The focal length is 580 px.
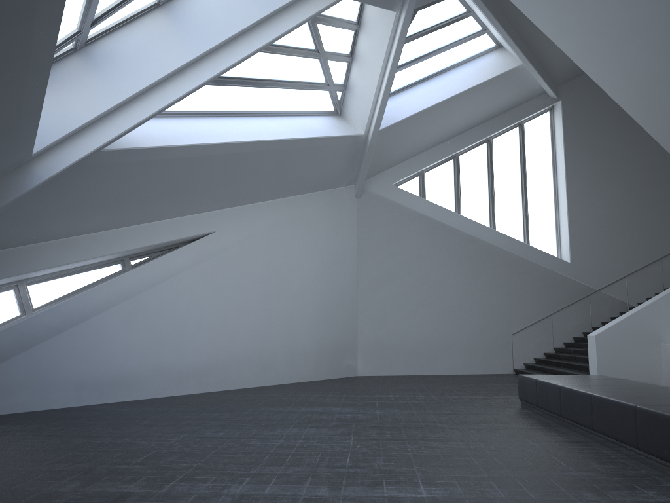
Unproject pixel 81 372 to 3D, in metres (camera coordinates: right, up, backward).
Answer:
(-4.55, -2.17, -10.42)

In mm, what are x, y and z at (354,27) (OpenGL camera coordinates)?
(489, 5680, -14707)

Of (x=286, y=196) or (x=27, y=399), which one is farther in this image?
(x=286, y=196)

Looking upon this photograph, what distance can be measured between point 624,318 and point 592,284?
784 centimetres

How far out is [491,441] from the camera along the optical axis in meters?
7.00

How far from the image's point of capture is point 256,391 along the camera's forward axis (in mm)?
13059

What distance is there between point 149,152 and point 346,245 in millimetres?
8136

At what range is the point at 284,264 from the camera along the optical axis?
15329 mm

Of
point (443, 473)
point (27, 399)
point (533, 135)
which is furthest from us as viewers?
point (533, 135)

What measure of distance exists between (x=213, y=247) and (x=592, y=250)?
1362 cm

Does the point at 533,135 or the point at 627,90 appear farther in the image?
the point at 533,135

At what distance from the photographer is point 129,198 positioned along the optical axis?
11331mm

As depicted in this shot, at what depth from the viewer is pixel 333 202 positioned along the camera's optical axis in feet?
57.3

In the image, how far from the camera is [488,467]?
5.66 m

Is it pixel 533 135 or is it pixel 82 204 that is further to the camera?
pixel 533 135

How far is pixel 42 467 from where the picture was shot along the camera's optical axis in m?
5.61

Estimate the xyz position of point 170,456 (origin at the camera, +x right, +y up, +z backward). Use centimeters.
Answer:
(-174, -216, -612)

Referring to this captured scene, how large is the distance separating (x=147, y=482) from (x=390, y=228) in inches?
563

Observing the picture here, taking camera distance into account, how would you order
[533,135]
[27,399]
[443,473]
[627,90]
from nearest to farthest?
[443,473], [27,399], [627,90], [533,135]

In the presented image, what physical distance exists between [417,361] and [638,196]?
10.3 m

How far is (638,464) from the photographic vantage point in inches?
229

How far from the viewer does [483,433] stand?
7.60 m

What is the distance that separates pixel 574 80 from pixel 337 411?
16.8m
